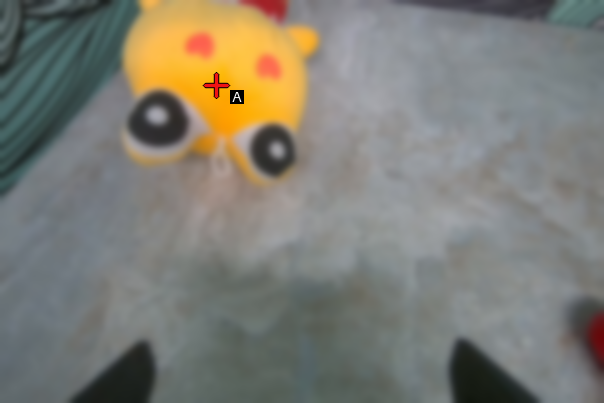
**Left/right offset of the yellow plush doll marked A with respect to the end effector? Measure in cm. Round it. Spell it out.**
Five centimetres to the left

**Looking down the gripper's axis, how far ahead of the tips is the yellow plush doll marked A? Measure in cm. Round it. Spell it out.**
Eleven centimetres

